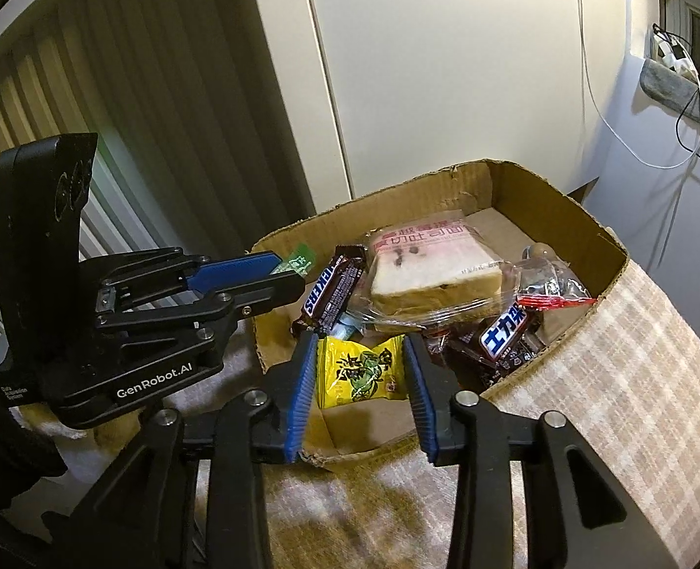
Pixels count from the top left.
Comparing the point at (326, 204) with the point at (465, 403), the nearer to the camera is the point at (465, 403).
In terms of distance to the camera, between the yellow packet at (358, 377) and the point at (304, 166) the larger belongs to the point at (304, 166).
Seen from the camera, of the point at (353, 395) and the point at (331, 436) the further one is the point at (331, 436).
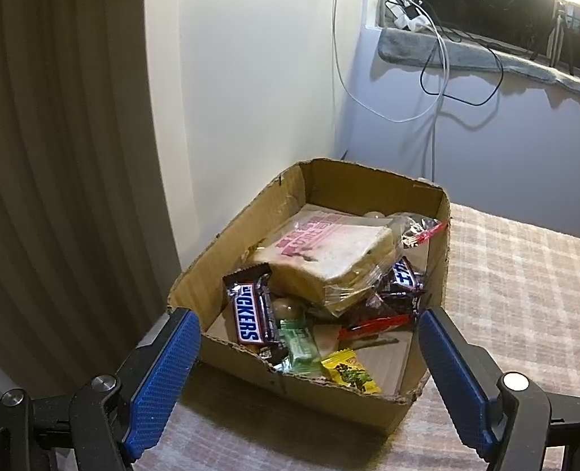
Comparing the green packet at (302, 344) with the point at (502, 138), the nearer to the camera is the green packet at (302, 344).
In terms of distance to the camera, between the point at (174, 23) and the checked tablecloth at (531, 295) the larger belongs to the checked tablecloth at (531, 295).
Seen from the camera, of the shallow cardboard box at (374, 185) and the wrapped sandwich at (334, 260) the further one is the shallow cardboard box.
